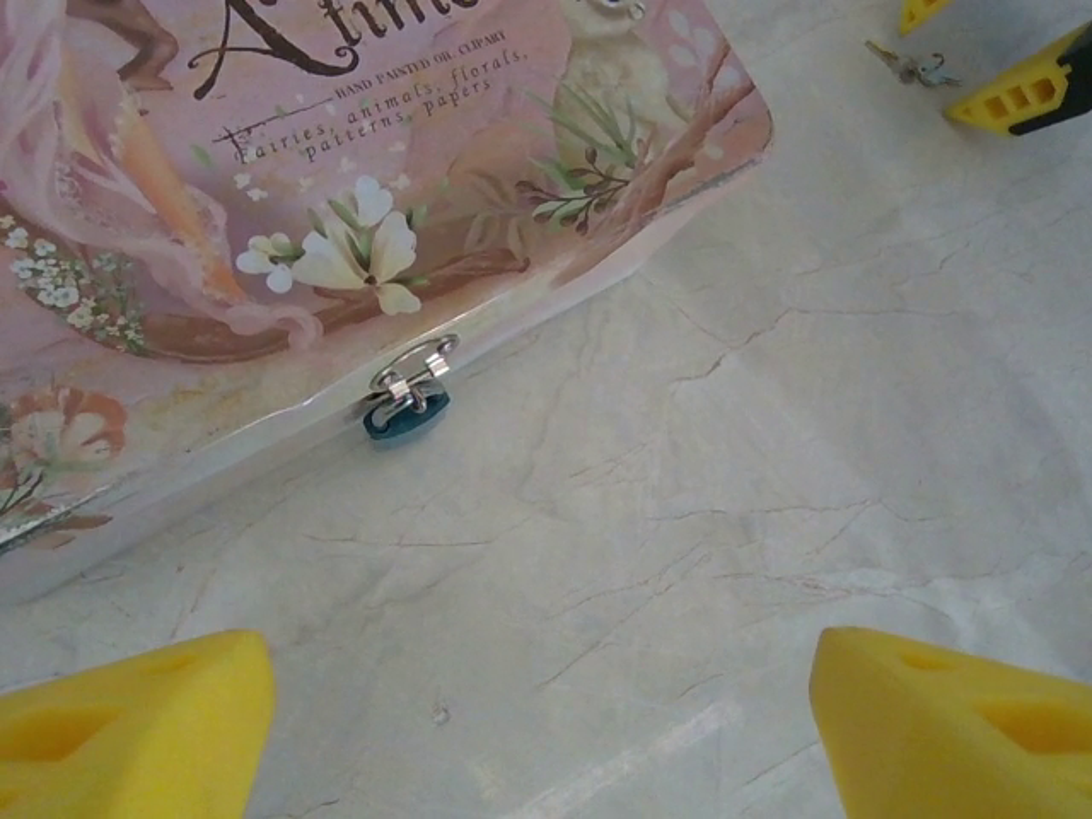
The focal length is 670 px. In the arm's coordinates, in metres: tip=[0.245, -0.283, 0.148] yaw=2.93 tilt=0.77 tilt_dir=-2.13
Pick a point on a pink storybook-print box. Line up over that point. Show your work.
Pink storybook-print box: at (260, 195)
Going straight down, the gripper lands at: (411, 622)
Offset right in the picture ~ -0.048 m
Offset up in the picture ~ 0.089 m
Picture right, in the arm's axes = (cos(yaw), sin(yaw)) = (cos(2.93), sin(2.93)) = (-0.978, 0.210)
Picture up, in the arm's axes = (-sin(yaw), cos(yaw)) = (-0.210, -0.978)
Move = offset right * picture right + offset up * picture up = -0.048 * (-0.978, 0.210) + 0.089 * (-0.210, -0.978) = (0.028, -0.097) m
New position = tip + move = (0.245, -0.283) + (0.028, -0.097) = (0.273, -0.380) m
Distance to move = sqrt(0.028**2 + (-0.097)**2) = 0.101 m
Lined up to begin with (within 0.02 m)? 0.101 >= 0.02, so no
